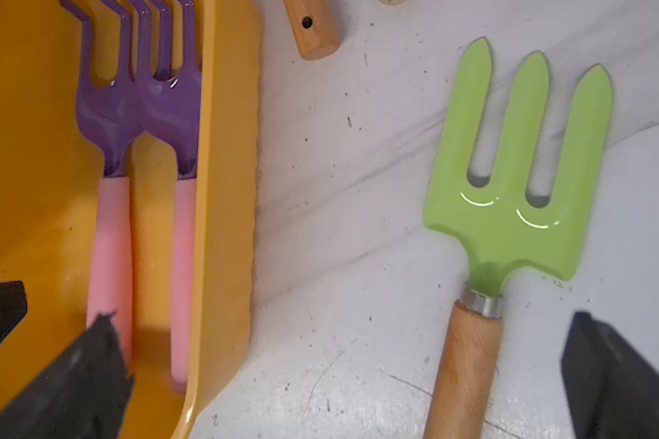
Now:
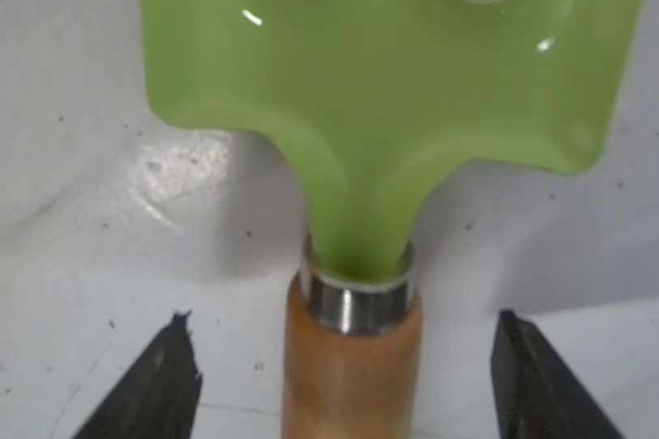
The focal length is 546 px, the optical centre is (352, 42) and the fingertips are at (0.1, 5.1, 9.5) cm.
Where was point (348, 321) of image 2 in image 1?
[480, 308]
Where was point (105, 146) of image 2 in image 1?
[396, 234]
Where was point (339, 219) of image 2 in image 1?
[481, 271]
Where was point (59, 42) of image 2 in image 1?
[394, 192]
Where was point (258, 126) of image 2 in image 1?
[457, 232]
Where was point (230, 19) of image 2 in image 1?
[455, 195]
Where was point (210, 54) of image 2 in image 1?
[446, 205]
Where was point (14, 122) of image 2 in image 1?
[367, 217]
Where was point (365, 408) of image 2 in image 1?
[475, 343]
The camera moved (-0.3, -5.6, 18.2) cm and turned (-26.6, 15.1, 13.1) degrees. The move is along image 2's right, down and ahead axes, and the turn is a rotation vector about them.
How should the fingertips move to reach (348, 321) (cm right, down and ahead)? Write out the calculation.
In image 1: (480, 308)
Lens distortion: small
Corrected for the turn = (480, 308) rotated by (26.6, -15.1, -13.1) degrees = (350, 18)
Disparity in y = 18 − 321 = -303 px
Pixels from centre = 18 − 42 = -24 px
Depth = (focal length × move down − pixels from centre × move ahead) ÷ disparity = (546 × (-5.6) − (-24) × 18.2) ÷ (-303) = (-3057.6 − (-436.8)) ÷ (-303) = -2620.8 ÷ (-303) = 8.6 cm
Right of the camera ≈ -0.1 cm
Down from the camera ≈ 4.1 cm
From the fingertips = (right, down, depth) − fingertips = (-0.1, 4.1, 8.6) − (0.1, 5.1, 9.5) = (-0.2, -1.0, -0.9) cm
Between the fingers? maybe
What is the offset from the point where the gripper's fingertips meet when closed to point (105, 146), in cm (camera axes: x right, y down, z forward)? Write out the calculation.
In image 1: (396, 234)
Lens distortion: small, but non-square pixels can throw off triangulation
Depth ≈ 9.7 cm
Right of the camera = (x − centre x) × depth ÷ focal length = (105 − 352) × 9.7 ÷ 546 = -4.4 cm
Down from the camera = (y − centre y) × depth ÷ focal length = (146 − 42) × 9.7 ÷ 546 = 1.8 cm
From the fingertips = (right, down, depth) − fingertips = (-4.4, 1.8, 9.7) − (0.1, 5.1, 9.5) = (-4.5, -3.3, 0.2) cm
Between the fingers? no
